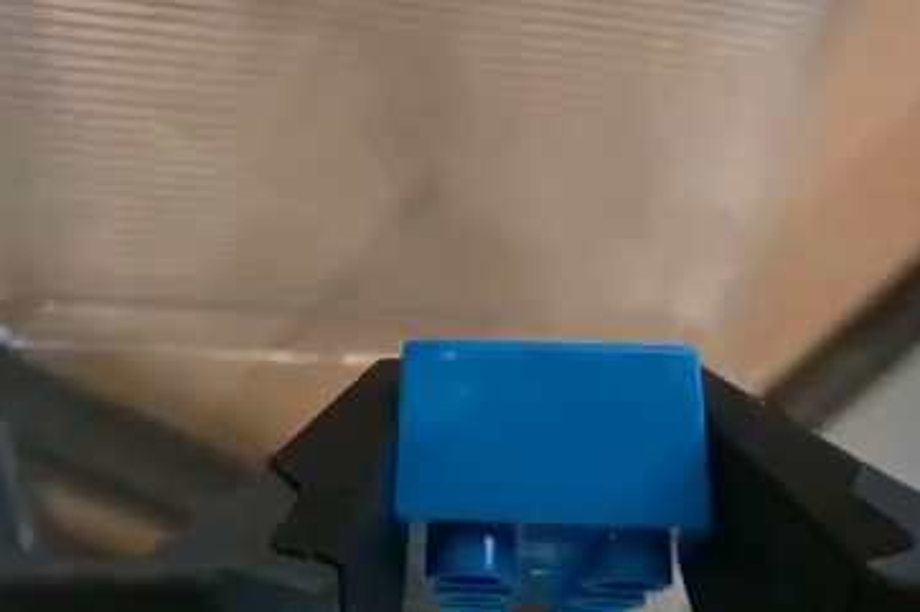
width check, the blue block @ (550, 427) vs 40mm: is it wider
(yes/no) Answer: no
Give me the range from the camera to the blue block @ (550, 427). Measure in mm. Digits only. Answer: 80
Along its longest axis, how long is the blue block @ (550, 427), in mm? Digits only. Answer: 30
